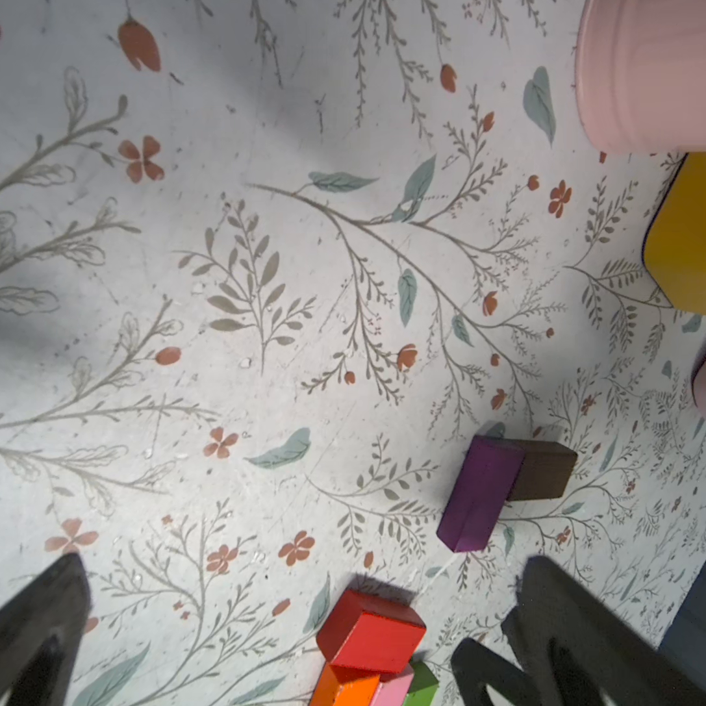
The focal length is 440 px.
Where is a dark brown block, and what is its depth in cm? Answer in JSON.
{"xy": [548, 464], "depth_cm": 25.4}
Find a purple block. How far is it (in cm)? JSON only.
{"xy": [491, 462], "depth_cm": 22.6}
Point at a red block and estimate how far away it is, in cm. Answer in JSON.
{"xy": [370, 634], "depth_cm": 21.6}
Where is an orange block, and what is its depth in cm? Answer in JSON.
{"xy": [344, 692], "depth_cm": 22.0}
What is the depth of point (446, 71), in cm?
16.2
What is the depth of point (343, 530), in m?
0.206
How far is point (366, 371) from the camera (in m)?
0.184
